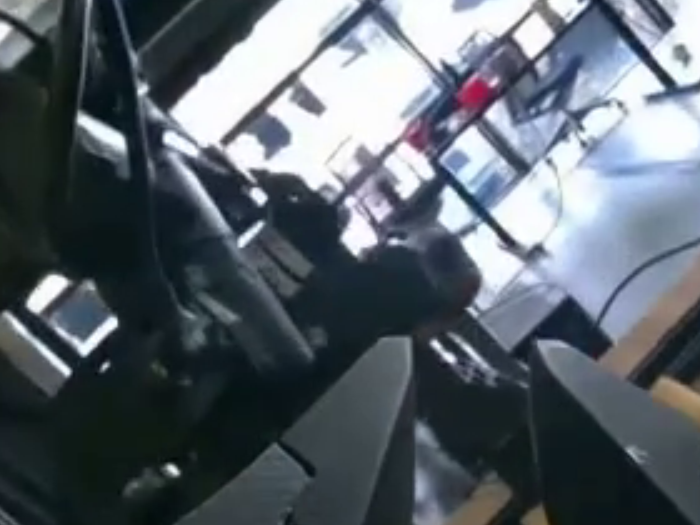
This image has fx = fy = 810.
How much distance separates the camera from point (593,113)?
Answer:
I'd say 4.53 meters.
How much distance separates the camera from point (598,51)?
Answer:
I'd say 4.46 meters.
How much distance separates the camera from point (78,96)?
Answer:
I'd say 0.25 meters.
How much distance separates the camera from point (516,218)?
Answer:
I'd say 4.49 meters.
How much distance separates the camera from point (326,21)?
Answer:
I'd say 4.50 meters.
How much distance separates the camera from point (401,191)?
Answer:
I'd say 4.59 meters.
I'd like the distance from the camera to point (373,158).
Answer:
The camera is 4.59 meters from point (373,158).
